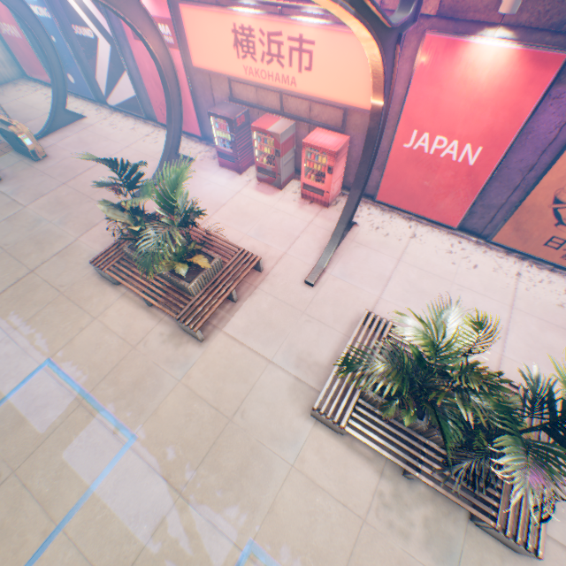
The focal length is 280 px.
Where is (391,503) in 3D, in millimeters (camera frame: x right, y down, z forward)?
(1954, 3981, 5105)

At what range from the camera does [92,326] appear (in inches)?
287

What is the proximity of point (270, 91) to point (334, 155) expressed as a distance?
3.10 metres

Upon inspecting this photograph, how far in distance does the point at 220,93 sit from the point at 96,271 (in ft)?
24.3

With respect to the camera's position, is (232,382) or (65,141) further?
(65,141)

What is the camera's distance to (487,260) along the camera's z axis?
827 cm

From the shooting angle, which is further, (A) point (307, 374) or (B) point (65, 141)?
(B) point (65, 141)

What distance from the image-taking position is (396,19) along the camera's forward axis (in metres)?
4.96

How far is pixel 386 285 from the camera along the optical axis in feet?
25.7

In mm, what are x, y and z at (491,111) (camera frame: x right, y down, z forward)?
(4625, -3801, 6285)

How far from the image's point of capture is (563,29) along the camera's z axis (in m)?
5.04

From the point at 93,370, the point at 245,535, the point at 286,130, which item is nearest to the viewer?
the point at 245,535

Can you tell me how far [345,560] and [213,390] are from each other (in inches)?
148

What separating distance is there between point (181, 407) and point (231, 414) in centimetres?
110

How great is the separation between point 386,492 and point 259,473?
92.9 inches

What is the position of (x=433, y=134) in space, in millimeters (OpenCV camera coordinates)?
(3842, -3774, 7211)

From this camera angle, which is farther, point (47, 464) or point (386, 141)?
point (386, 141)

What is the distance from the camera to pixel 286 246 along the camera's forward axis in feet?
28.7

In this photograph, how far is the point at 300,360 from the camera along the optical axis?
21.9 ft

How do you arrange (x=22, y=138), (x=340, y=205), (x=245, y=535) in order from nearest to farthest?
(x=245, y=535) < (x=340, y=205) < (x=22, y=138)

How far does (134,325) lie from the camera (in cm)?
727

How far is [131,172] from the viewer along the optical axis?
6348mm

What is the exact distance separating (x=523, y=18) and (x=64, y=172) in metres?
14.4
